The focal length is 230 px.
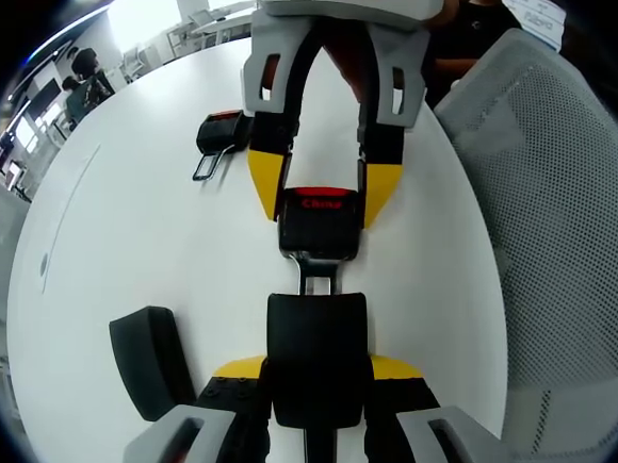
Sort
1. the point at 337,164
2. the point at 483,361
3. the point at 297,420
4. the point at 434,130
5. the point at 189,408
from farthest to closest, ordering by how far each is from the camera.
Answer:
the point at 434,130, the point at 337,164, the point at 483,361, the point at 297,420, the point at 189,408

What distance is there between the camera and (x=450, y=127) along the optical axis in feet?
0.70

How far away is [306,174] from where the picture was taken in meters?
0.17

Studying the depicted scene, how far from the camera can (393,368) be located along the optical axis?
0.256 feet

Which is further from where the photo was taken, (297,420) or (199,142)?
(199,142)

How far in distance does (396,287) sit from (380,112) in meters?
0.11

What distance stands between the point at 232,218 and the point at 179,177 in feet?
0.27

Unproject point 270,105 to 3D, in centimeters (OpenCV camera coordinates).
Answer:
(-2.1, -6.9, 10.8)

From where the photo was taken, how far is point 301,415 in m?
0.08

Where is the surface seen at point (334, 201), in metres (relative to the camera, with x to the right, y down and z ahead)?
(0.015, -0.018, 0.133)

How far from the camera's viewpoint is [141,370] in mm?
87

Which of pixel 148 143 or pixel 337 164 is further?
pixel 148 143

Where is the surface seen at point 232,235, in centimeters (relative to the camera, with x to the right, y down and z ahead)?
(-5.4, 0.3, 15.4)

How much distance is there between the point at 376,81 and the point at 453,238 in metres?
0.12

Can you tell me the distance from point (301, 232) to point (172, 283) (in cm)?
10.2

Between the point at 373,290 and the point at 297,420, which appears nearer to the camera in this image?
the point at 297,420

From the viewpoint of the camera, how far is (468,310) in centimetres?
12.1

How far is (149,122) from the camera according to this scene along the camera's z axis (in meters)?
0.24

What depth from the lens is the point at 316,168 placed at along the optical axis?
0.582ft

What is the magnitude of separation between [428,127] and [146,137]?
348mm

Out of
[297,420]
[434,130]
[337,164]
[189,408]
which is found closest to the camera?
[189,408]

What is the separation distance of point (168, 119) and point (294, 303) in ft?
0.98

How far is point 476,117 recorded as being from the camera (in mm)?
174
